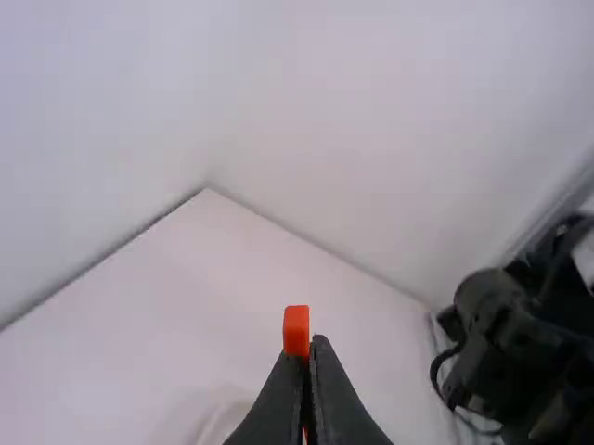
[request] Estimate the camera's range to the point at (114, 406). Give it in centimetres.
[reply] 41.9
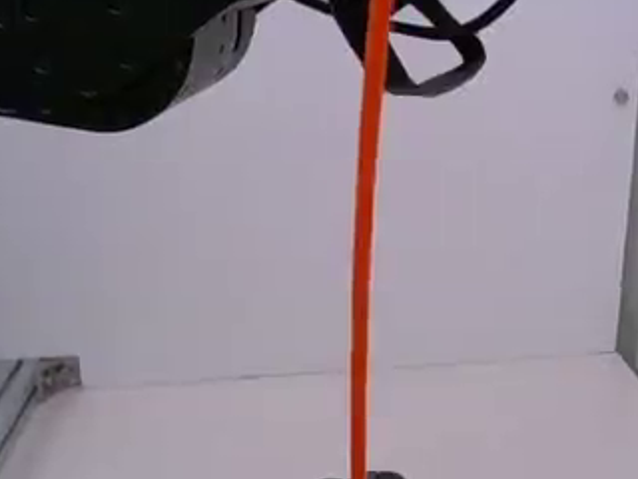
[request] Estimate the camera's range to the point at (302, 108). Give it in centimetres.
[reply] 79.7
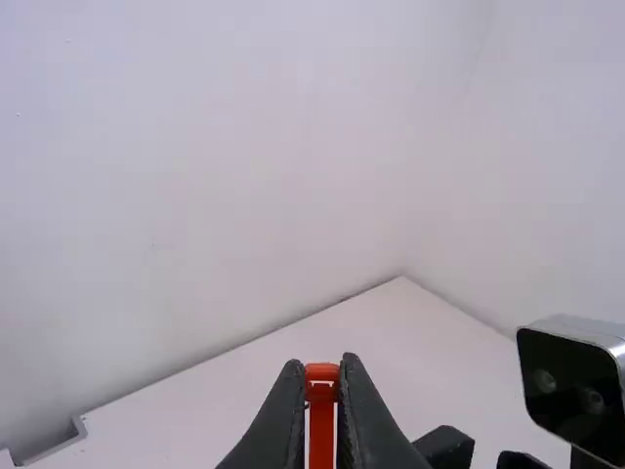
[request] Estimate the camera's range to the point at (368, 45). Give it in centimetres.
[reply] 57.8
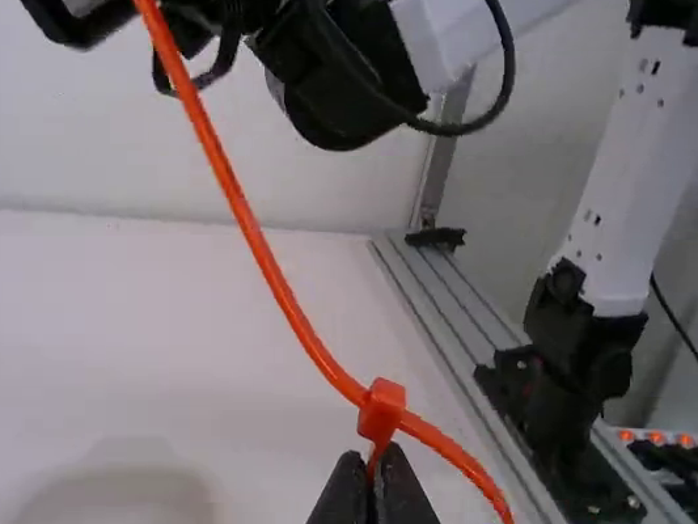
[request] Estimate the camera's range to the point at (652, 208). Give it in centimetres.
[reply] 35.2
